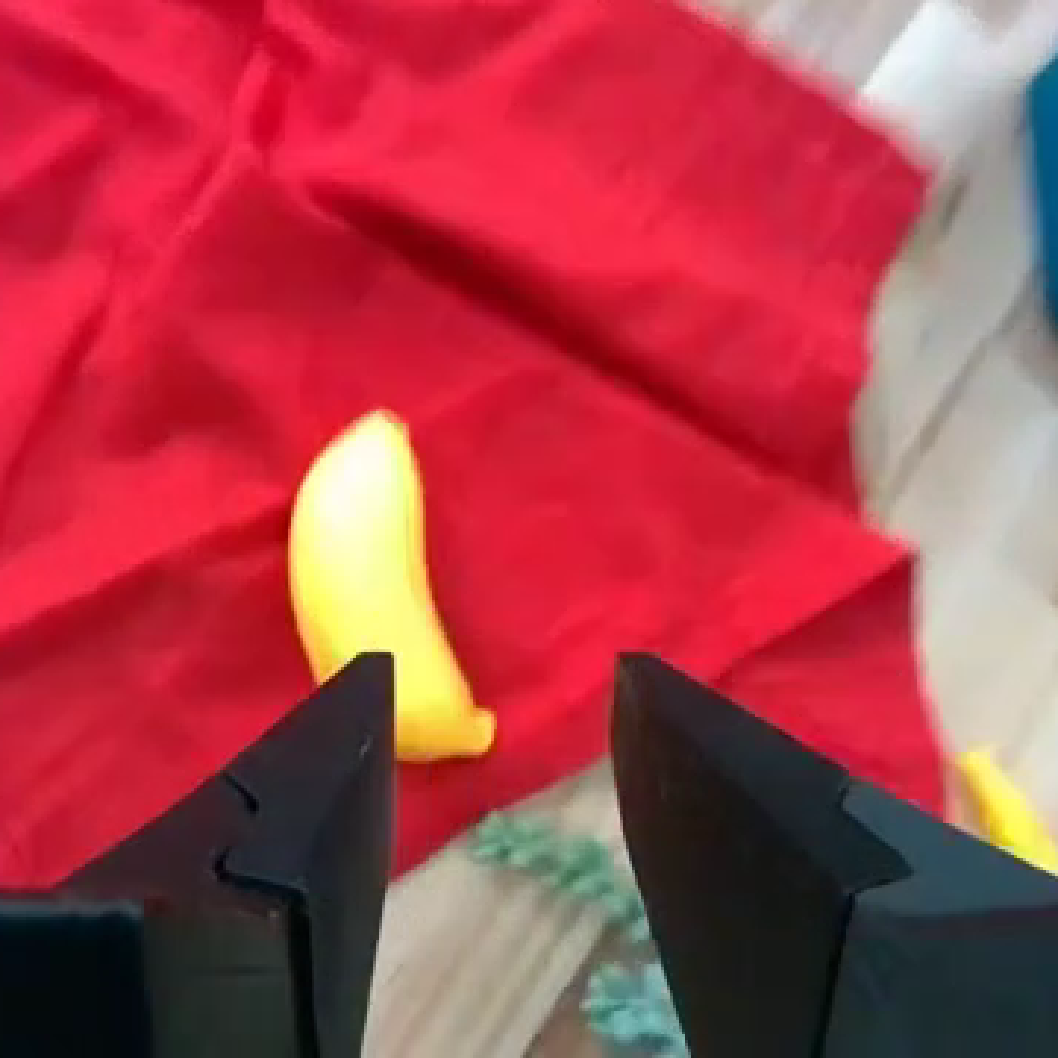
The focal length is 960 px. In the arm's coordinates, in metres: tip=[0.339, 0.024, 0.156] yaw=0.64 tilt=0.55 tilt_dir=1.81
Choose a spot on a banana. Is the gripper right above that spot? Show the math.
Banana: at (377, 574)
Going straight down, the gripper lands at: (332, 692)
Error right in the picture: about 0.008 m
Error up in the picture: about 0.030 m
Picture right, in the arm's axes = (cos(yaw), sin(yaw)) = (cos(0.64), sin(0.64)) = (0.802, 0.597)
Picture up, in the arm's axes = (-sin(yaw), cos(yaw)) = (-0.597, 0.802)
Move = error right * picture right + error up * picture up = 0.008 * (0.802, 0.597) + 0.030 * (-0.597, 0.802) = (-0.011, 0.029) m
Goal = tip + move = (0.339, 0.024) + (-0.011, 0.029) = (0.328, 0.053) m
Distance to move = sqrt((-0.011)^2 + 0.029^2) = 0.031 m
Lined up (within 0.02 m)? 0.031 >= 0.02, so no
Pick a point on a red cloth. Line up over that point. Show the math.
Red cloth: at (221, 327)
Going straight down, the gripper lands at: (332, 692)
Error right in the picture: about -0.034 m
Error up in the picture: about 0.100 m
Picture right, in the arm's axes = (cos(yaw), sin(yaw)) = (cos(0.64), sin(0.64)) = (0.802, 0.597)
Picture up, in the arm's axes = (-sin(yaw), cos(yaw)) = (-0.597, 0.802)
Move = error right * picture right + error up * picture up = -0.034 * (0.802, 0.597) + 0.100 * (-0.597, 0.802) = (-0.087, 0.060) m
Goal = tip + move = (0.339, 0.024) + (-0.087, 0.060) = (0.252, 0.084) m
Distance to move = sqrt((-0.087)^2 + 0.060^2) = 0.106 m
Lined up before moving (within 0.02 m)? 0.106 >= 0.02, so no
